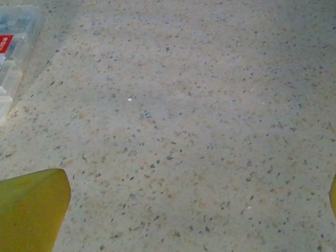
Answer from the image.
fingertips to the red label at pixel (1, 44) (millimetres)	212
